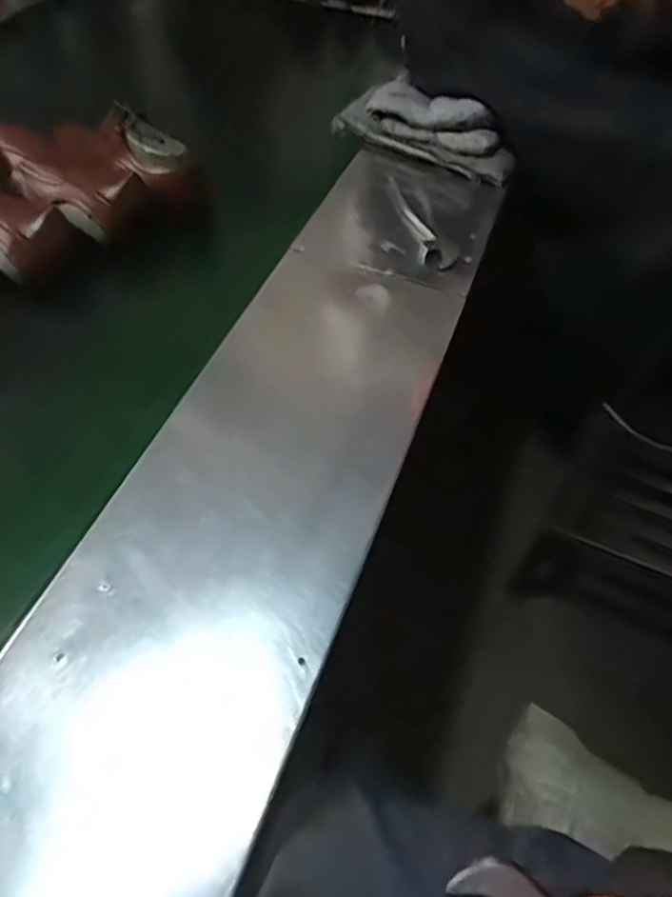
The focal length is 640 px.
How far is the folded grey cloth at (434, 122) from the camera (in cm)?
88.9
